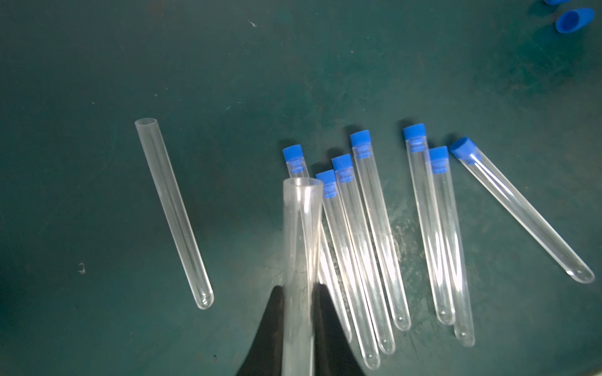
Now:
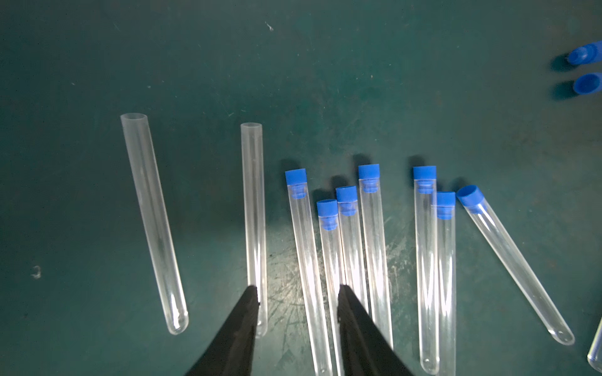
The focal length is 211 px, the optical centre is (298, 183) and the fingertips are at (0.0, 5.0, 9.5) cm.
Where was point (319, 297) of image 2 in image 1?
[330, 263]
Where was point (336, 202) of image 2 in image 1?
[333, 171]
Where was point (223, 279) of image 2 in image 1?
[240, 257]
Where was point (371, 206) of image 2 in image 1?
[367, 171]
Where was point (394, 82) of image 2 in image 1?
[374, 53]
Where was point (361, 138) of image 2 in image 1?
[350, 110]
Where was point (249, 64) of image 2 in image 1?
[239, 60]
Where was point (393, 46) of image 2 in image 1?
[370, 21]
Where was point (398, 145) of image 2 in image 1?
[387, 111]
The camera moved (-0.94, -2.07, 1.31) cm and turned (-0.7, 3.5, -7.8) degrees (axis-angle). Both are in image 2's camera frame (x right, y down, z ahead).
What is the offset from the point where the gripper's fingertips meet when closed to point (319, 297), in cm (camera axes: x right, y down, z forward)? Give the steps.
Same point in image 1: (330, 263)
Lens distortion: small
Corrected for the turn = (330, 263) rotated by (0.7, -3.5, 7.8) degrees = (306, 262)
Parallax in y = 262 − 297 = -35 px
Pixels from centre = 262 − 183 = 79 px
Depth = (focal length × move down − pixels from centre × move ahead) / parallax = (211 × (-2.07) − 79 × 1.31) / (-35) = (-436.77 − 103.49) / (-35) = -540.26 / (-35) = 15.4 cm
Right of the camera ≈ 1.5 cm
Down from the camera ≈ 7.8 cm
Offset = (right, down, depth) − fingertips = (1.5, 7.8, 15.4) − (0.0, 5.0, 9.5) = (1.5, 2.8, 5.9) cm
Is that point where the fingertips would close? no
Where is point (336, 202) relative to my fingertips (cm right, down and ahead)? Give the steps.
Same point in image 1: (333, 171)
Lens distortion: small, but non-square pixels can throw off triangulation
Depth by eye ≈ 15.6 cm
Right of the camera = (x − centre x) × depth / focal length = (336 − 298) × 15.6 / 211 = 2.8 cm
Down from the camera = (y − centre y) × depth / focal length = (202 − 183) × 15.6 / 211 = 1.4 cm
Offset = (right, down, depth) − fingertips = (2.8, 1.4, 15.6) − (0.0, 5.0, 9.5) = (2.8, -3.6, 6.1) cm
Is that point where the fingertips would close? no
